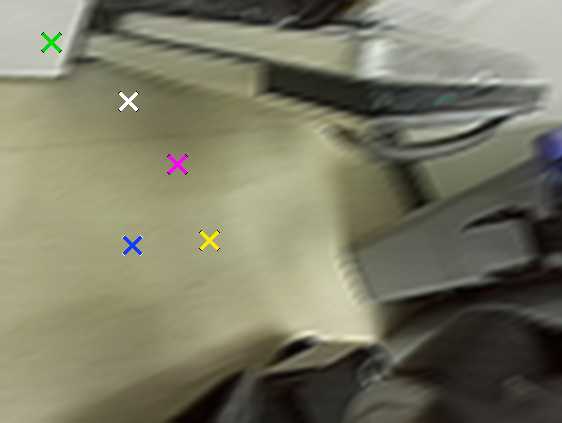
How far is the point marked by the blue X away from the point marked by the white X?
36.6 cm
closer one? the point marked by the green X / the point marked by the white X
The point marked by the green X
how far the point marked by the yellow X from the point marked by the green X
50.8 cm
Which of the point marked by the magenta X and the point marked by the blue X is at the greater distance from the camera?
The point marked by the magenta X
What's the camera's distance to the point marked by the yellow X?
101.0 cm
